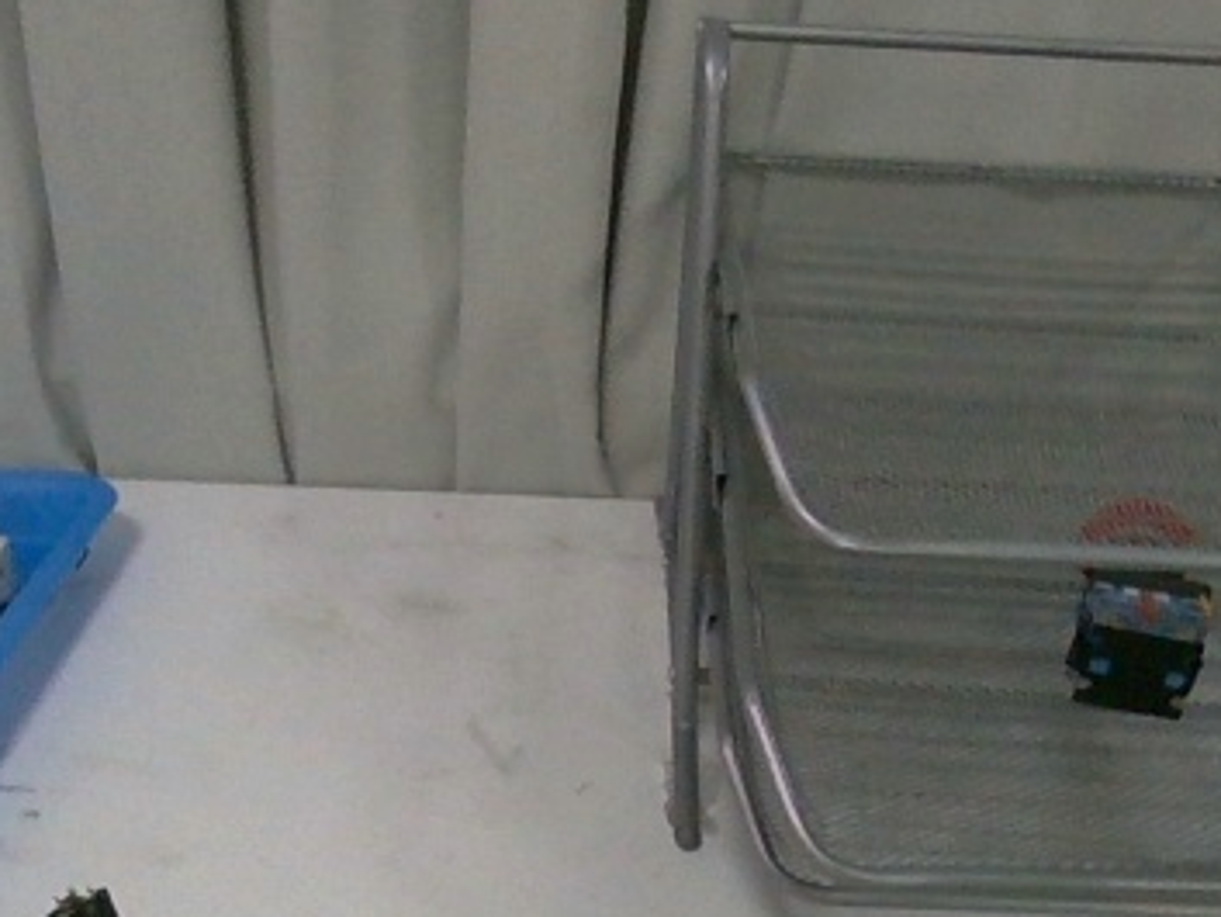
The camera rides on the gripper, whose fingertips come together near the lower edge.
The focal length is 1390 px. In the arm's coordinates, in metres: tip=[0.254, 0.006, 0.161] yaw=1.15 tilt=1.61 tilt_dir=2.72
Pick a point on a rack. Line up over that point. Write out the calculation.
Rack: pixel (721, 465)
Going straight down, the gripper lands: below the picture
Offset right in the picture ≈ 0.059 m
Offset up in the picture ≈ 0.369 m
Picture right, in the arm's axes = (cos(yaw), sin(yaw)) = (cos(1.15), sin(1.15)) = (0.408, 0.913)
Picture up, in the arm's axes = (-sin(yaw), cos(yaw)) = (-0.913, 0.408)
Move = offset right * picture right + offset up * picture up = 0.059 * (0.408, 0.913) + 0.369 * (-0.913, 0.408) = (-0.313, 0.204) m
Goal = tip + move = (0.254, 0.006) + (-0.313, 0.204) = (-0.059, 0.210) m
Length of the move = sqrt((-0.313)^2 + 0.204^2) = 0.374 m
Lined up already (within 0.02 m)? 0.374 >= 0.02, so no
